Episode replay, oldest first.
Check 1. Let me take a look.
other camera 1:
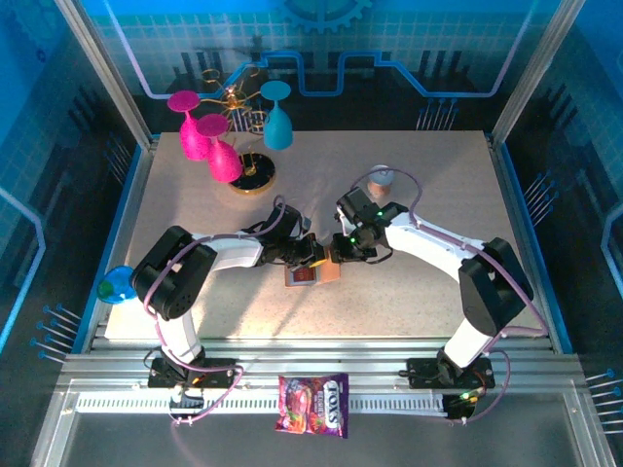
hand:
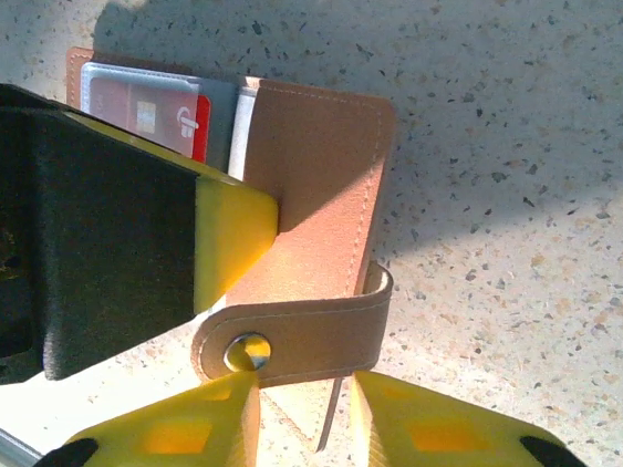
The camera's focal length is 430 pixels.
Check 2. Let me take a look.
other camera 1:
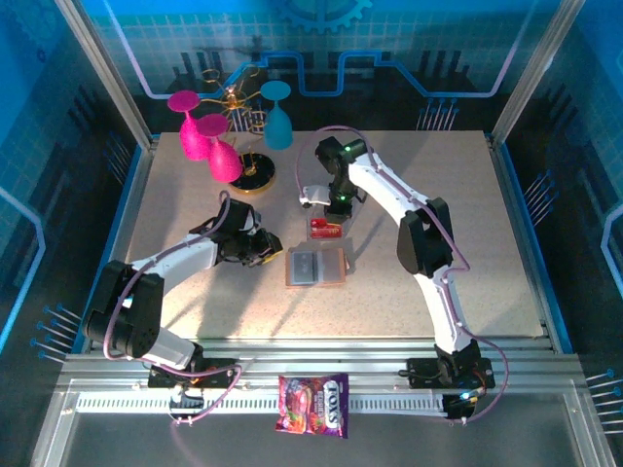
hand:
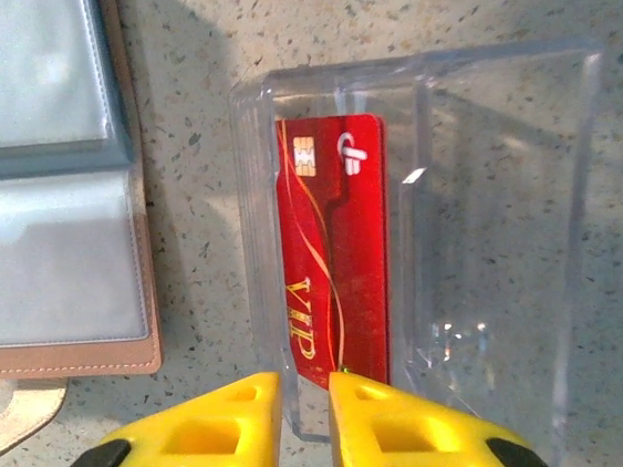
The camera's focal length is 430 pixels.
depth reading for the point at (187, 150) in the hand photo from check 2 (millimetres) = 151
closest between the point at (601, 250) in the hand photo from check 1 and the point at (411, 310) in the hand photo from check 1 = point at (601, 250) in the hand photo from check 1
